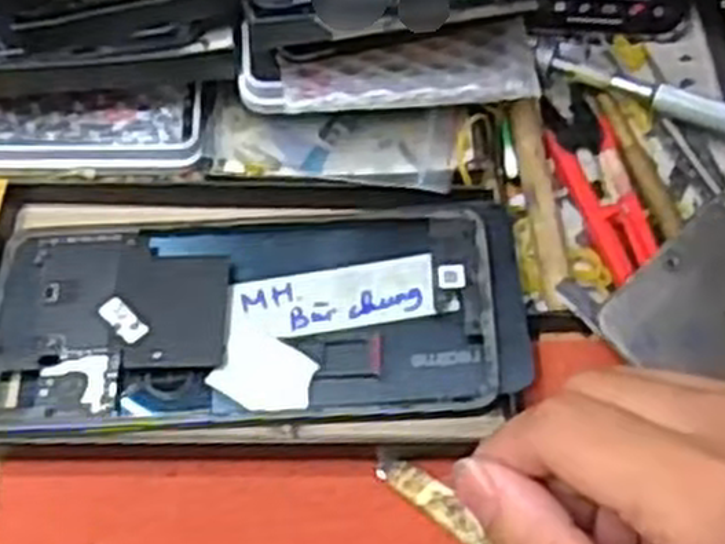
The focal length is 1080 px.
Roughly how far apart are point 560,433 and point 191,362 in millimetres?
130

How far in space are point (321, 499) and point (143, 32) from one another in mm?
171

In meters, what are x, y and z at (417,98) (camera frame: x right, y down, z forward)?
(0.019, -0.060, 0.368)

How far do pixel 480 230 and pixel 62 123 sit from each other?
0.156 m

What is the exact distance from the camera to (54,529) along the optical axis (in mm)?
335

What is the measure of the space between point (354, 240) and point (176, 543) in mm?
113

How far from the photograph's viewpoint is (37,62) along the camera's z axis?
0.380 m

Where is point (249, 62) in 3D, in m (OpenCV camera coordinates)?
(-0.039, -0.074, 0.378)

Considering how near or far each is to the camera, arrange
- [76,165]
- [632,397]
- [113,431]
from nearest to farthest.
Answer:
[632,397] < [113,431] < [76,165]

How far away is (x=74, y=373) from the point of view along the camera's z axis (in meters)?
0.349

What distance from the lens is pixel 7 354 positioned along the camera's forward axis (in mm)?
354

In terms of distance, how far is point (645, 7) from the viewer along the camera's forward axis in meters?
0.424

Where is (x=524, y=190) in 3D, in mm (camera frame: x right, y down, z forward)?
(59, -30, 391)

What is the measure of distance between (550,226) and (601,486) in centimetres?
13.5

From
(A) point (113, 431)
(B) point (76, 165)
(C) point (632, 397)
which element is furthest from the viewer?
(B) point (76, 165)

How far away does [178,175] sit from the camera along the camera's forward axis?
15.83 inches

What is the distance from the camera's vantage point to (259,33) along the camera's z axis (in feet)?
1.150

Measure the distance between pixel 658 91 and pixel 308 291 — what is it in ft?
0.494

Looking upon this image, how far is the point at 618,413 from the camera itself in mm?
273

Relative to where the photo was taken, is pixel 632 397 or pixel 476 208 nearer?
pixel 632 397

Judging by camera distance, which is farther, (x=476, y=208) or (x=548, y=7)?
(x=548, y=7)

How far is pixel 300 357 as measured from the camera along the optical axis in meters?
0.353
